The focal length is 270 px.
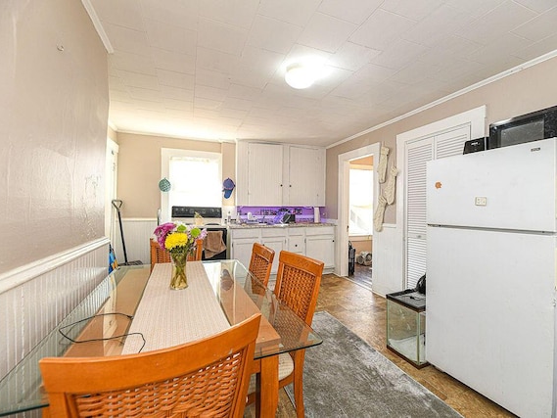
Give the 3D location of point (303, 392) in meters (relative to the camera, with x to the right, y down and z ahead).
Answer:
(0.18, 1.23, 1.83)

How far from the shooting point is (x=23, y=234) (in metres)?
1.09

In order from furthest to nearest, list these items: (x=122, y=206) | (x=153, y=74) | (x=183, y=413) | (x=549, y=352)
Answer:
(x=122, y=206), (x=153, y=74), (x=549, y=352), (x=183, y=413)

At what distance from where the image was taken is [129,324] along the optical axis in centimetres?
116

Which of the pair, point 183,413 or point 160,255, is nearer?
point 183,413

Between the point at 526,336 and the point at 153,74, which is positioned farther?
the point at 153,74

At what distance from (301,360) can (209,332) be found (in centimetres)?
57

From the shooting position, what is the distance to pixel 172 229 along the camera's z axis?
168 centimetres

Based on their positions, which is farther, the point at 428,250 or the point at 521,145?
the point at 428,250

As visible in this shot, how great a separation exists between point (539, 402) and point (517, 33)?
229 cm

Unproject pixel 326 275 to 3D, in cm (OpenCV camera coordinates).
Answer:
(88, 120, 487)

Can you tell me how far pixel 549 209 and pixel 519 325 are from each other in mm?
699

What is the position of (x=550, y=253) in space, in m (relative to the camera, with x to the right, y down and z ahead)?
(1.47, 0.24, 1.40)

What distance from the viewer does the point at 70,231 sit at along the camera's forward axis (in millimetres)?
1528

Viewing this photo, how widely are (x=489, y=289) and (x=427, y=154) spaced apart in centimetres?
181

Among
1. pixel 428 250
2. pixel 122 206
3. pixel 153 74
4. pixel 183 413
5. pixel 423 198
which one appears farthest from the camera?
pixel 122 206

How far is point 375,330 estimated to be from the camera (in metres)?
2.73

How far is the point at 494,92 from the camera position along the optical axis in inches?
93.6

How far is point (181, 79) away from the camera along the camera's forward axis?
2569mm

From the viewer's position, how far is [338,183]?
4868mm

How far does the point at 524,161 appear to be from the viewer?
1523 mm

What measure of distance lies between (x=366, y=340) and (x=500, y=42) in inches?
103

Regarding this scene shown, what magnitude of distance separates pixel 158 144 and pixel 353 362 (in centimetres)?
426
